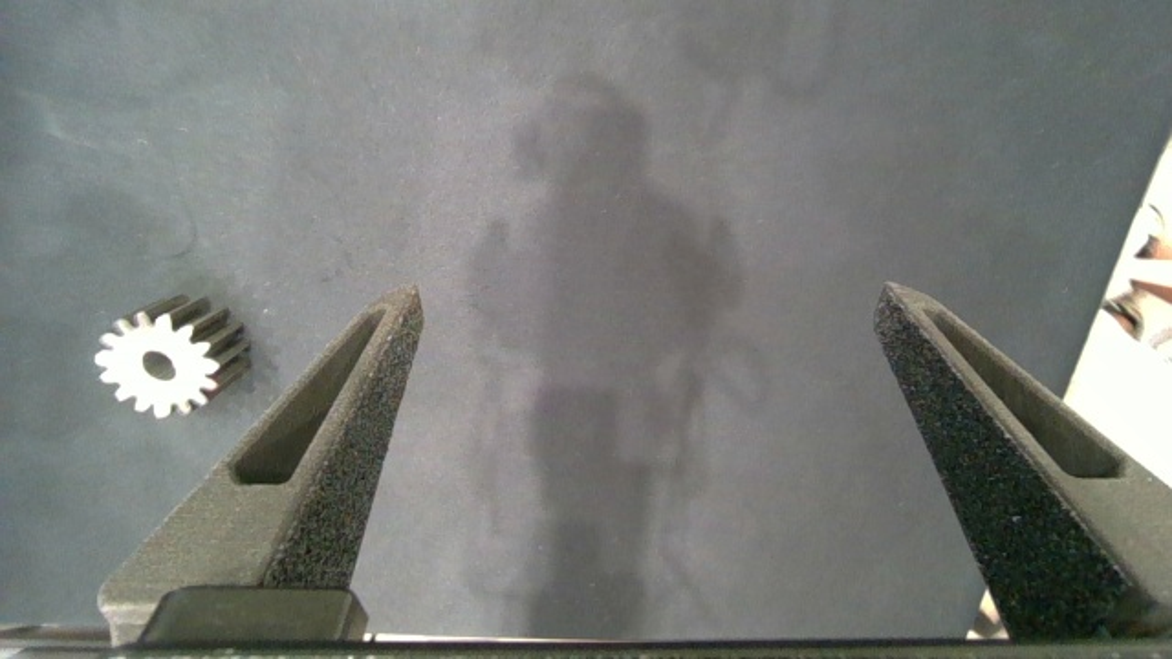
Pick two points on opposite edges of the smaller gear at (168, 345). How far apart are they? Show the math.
Physical size: about 4.9 cm
Edges: (150, 307), (196, 404)
Apparent size = sqrt((196 - 150)^2 + (404 - 307)^2) = 107 px
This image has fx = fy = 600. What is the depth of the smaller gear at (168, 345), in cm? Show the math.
Distance = focal length * physical size / apparent size = 600 * 4.9 / 107 = 27.5 cm
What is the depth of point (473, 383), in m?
0.311
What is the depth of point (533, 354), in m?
0.308
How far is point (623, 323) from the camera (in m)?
0.304
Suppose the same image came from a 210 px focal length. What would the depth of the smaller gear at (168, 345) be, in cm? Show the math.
Distance = focal length * physical size / apparent size = 210 * 4.9 / 107 = 9.6 cm
